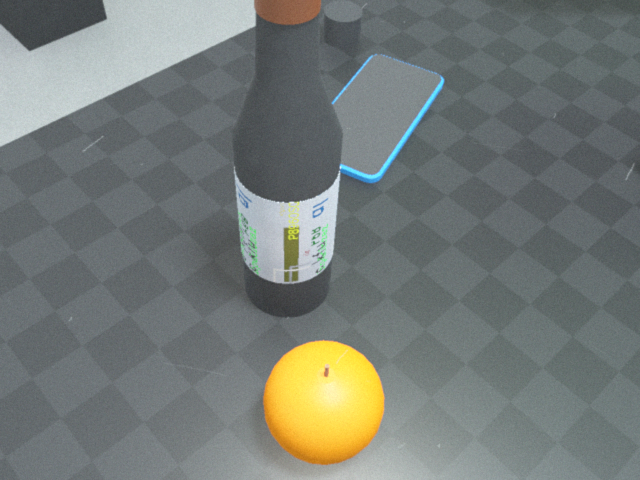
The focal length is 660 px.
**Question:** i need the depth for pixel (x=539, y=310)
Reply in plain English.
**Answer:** Looks like 45.6 cm.

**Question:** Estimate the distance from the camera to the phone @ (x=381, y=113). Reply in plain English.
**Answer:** The camera is 56.9 cm from the phone @ (x=381, y=113).

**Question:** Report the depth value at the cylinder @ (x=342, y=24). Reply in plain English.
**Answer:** Looks like 62.0 cm.

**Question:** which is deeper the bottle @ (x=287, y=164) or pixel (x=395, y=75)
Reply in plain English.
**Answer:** Pixel (x=395, y=75) is the farther one.

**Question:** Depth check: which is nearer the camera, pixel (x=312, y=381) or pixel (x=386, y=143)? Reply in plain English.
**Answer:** Pixel (x=312, y=381) is the nearer one.

